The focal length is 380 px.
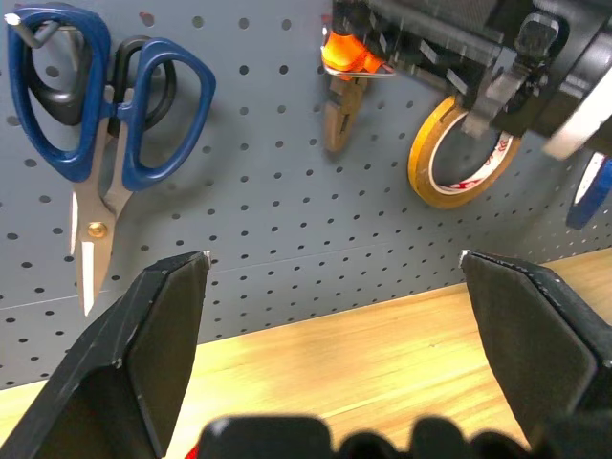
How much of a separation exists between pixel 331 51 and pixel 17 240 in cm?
22.3

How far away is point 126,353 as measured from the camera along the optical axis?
61mm

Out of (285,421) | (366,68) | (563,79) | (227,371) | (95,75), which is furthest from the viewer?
(227,371)

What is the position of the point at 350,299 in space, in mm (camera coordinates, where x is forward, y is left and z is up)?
(400, -48, -73)

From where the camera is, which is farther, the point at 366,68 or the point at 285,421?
the point at 366,68

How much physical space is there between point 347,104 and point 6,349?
317 millimetres

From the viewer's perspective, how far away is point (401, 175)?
30.9cm

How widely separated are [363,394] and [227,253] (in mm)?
177

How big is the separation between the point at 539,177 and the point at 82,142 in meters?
0.391

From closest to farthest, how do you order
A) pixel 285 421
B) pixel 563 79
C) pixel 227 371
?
pixel 285 421 < pixel 563 79 < pixel 227 371

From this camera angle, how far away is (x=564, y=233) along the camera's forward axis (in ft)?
1.479

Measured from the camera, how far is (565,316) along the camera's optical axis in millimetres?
68

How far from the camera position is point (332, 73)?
21.2 cm

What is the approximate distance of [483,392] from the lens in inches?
13.68

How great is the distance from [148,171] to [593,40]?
190 mm

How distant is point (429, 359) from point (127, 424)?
0.359 meters

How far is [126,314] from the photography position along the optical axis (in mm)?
69

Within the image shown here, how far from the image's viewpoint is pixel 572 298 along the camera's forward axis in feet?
0.235

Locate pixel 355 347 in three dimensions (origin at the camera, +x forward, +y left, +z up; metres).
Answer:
(0.374, -0.050, -0.117)

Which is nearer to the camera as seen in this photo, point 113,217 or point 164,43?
point 164,43

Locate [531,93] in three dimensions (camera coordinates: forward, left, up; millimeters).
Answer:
(124, -76, 46)

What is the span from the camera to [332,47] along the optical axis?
7.77 inches

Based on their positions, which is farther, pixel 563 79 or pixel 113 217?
pixel 113 217
